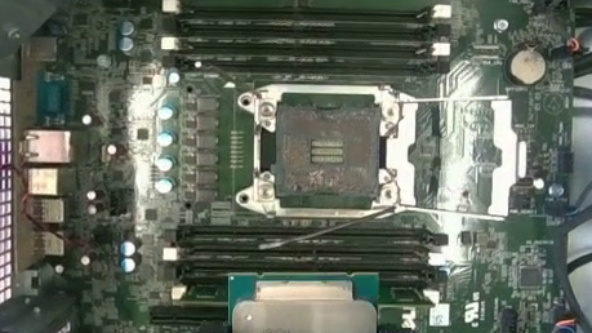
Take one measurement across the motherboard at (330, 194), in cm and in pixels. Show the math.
Actual span ≈ 30.3 cm
Edge pixels: (28, 191), (566, 198)
Apparent span = √((566 - 28)² + (198 - 191)²) = 538 px
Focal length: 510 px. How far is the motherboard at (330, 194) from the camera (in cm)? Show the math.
Depth = focal length · actual span / apparent span = 510 · 30.3 / 538 = 28.7 cm
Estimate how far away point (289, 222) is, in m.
0.297
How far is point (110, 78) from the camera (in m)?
0.295
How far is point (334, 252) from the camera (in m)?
0.297
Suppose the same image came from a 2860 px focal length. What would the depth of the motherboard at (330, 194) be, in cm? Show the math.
Depth = focal length · actual span / apparent span = 2860 · 30.3 / 538 = 161.1 cm
